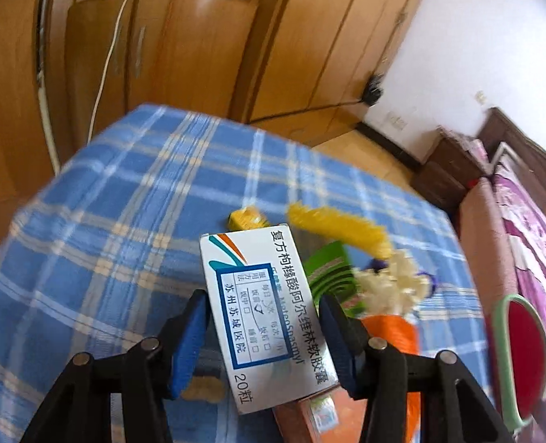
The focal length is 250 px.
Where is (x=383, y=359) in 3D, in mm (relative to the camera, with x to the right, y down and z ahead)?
(36, 44, 66)

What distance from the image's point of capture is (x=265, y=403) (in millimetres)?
85

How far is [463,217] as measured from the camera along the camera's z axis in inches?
49.47

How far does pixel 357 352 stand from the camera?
2.82 inches

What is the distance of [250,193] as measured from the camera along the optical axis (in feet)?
0.845

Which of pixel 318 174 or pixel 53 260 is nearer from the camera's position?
pixel 53 260

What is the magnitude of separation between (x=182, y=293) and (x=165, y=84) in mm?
635

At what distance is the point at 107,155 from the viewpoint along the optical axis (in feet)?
0.741

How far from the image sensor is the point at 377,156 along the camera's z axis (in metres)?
1.891

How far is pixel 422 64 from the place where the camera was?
1.448 m

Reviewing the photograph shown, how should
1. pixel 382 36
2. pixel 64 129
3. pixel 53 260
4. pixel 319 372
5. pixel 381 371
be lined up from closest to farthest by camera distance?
pixel 381 371 < pixel 319 372 < pixel 53 260 < pixel 64 129 < pixel 382 36

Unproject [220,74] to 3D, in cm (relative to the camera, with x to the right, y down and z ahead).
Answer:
(-15.7, -45.0, 65.3)

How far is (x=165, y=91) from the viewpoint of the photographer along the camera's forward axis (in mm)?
584

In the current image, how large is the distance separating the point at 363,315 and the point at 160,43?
2.328ft

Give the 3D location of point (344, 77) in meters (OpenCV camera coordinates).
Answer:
(0.385, -0.774, 1.140)

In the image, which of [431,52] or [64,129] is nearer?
[64,129]

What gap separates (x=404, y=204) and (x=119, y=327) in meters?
0.394

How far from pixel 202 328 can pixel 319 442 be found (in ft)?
0.267

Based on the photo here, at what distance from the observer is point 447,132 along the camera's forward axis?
1.457 m

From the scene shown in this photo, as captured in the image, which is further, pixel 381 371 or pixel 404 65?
pixel 404 65

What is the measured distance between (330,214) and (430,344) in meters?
0.178

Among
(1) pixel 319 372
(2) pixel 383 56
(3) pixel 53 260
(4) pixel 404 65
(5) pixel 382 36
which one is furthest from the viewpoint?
(4) pixel 404 65

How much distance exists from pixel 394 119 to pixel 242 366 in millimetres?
2272
